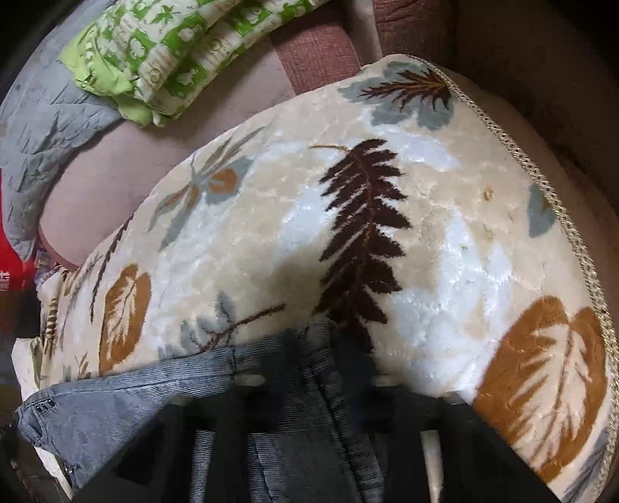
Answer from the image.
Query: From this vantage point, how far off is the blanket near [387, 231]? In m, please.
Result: Close to 0.139 metres.
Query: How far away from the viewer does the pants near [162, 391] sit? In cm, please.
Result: The camera is 12.0 centimetres from the pants near [162, 391].
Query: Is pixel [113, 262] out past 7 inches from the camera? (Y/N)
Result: Y
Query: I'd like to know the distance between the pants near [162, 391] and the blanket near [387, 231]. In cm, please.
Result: About 18.3 centimetres.
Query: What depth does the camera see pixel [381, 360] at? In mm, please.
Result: 110 millimetres, roughly.
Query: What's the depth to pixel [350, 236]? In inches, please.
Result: That's 5.7 inches.
